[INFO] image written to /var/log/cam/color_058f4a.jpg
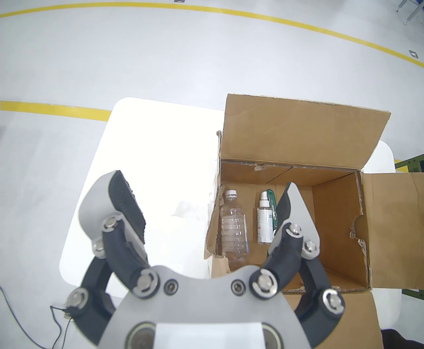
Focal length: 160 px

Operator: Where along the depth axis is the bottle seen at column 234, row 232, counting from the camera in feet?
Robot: 1.3
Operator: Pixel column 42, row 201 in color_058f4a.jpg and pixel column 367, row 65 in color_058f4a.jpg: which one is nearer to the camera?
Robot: pixel column 42, row 201 in color_058f4a.jpg
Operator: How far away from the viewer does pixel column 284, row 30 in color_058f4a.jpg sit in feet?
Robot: 4.9
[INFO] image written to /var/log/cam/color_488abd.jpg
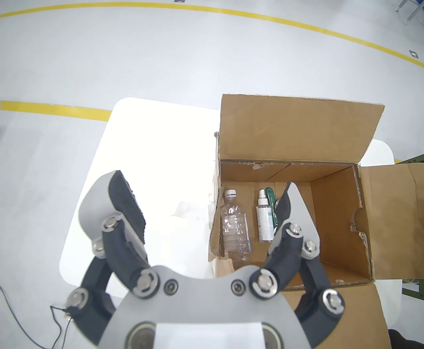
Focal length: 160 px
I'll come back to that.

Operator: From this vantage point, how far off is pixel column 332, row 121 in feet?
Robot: 0.9
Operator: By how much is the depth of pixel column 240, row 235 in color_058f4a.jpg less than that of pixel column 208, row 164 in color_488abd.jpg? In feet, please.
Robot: 0.3
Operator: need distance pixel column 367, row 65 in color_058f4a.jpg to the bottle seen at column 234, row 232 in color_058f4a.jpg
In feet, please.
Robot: 7.4
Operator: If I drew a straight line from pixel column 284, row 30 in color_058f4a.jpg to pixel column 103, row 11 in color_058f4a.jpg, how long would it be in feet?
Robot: 6.3
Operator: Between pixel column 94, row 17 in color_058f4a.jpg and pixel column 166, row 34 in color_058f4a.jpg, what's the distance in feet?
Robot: 2.9
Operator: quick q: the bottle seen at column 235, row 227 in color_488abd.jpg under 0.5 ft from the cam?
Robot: no
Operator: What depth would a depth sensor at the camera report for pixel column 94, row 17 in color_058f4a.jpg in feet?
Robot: 4.9
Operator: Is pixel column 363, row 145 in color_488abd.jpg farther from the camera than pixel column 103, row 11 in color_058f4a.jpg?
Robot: no
